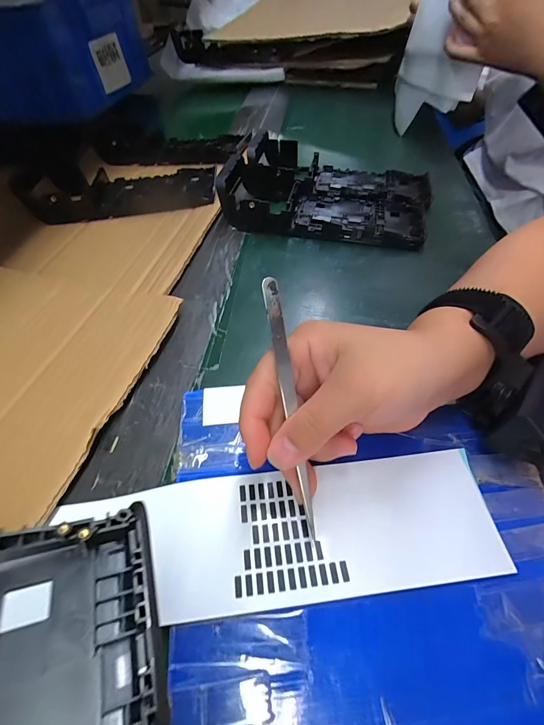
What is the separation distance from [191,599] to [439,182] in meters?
0.503

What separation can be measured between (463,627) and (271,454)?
116 millimetres

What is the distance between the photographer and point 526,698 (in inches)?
5.82

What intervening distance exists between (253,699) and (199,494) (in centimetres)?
8.9

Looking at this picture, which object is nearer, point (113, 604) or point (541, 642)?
point (113, 604)

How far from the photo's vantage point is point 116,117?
548 millimetres

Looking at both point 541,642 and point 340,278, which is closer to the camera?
point 541,642

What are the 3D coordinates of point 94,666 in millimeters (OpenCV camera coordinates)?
(-40, 69, 81)

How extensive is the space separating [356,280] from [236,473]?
210 mm

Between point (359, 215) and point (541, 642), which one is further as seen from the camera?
point (359, 215)

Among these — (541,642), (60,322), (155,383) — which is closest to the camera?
(541,642)

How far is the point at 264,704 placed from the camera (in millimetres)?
148

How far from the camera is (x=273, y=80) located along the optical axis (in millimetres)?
750

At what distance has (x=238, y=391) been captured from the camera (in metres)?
0.247

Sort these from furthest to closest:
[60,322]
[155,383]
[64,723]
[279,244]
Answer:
1. [279,244]
2. [60,322]
3. [155,383]
4. [64,723]

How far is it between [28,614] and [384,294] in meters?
0.301

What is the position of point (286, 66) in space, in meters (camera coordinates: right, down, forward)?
(0.030, -0.612, 0.740)

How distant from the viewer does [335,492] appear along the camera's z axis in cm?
19.9

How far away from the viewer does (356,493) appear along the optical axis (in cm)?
19.9

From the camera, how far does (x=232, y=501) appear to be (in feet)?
0.639

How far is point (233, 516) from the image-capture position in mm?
190

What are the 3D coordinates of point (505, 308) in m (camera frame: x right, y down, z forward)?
(0.129, -0.030, 0.198)
